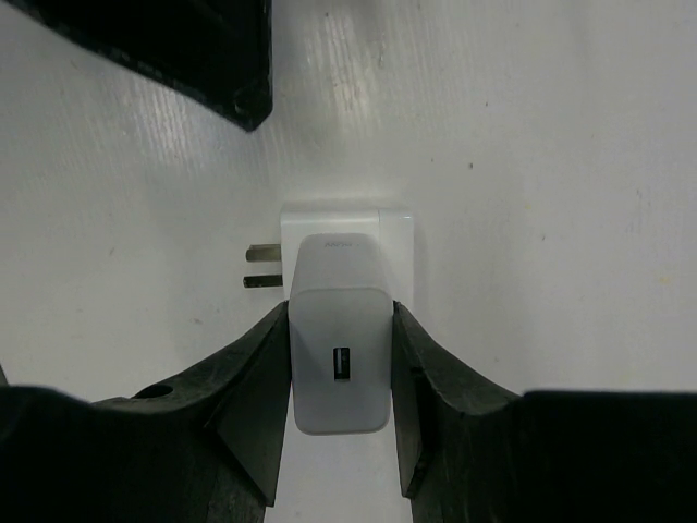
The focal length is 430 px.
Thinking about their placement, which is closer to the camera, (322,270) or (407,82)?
(322,270)

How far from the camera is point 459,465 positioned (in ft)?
0.182

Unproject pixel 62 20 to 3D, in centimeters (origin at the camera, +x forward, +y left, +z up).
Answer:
(9.1, 6.4, 5.2)

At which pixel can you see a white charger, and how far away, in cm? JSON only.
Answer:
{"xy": [340, 360], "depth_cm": 13.1}

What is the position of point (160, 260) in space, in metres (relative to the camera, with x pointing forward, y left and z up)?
(0.233, 0.108, -0.001)

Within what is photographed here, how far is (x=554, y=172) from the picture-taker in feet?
0.821

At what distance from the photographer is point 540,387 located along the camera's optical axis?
0.281m

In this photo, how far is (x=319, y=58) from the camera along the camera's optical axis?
0.221 meters

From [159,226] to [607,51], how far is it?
0.267m

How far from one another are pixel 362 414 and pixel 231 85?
112mm

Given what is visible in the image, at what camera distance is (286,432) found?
265 mm

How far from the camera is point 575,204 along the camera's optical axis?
256 millimetres

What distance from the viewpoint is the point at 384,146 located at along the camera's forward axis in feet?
0.772

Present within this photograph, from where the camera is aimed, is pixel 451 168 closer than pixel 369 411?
No

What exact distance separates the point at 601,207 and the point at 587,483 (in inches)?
10.58

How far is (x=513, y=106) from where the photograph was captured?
239 millimetres

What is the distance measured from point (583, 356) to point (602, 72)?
175 mm

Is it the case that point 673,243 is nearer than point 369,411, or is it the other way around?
point 369,411
